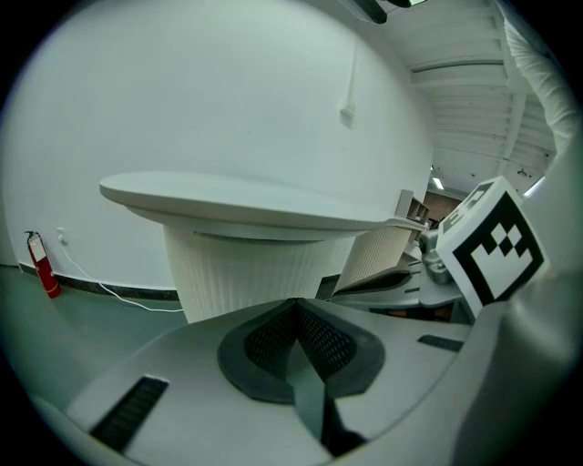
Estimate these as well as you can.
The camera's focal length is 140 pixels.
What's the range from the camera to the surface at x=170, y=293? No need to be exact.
about 61 cm

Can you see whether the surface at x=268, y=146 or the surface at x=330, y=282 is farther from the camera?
the surface at x=330, y=282

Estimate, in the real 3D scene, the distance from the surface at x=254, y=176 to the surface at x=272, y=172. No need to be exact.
about 9 cm

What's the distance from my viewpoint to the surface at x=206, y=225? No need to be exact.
about 7 cm

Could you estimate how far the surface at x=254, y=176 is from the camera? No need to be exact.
about 62 cm

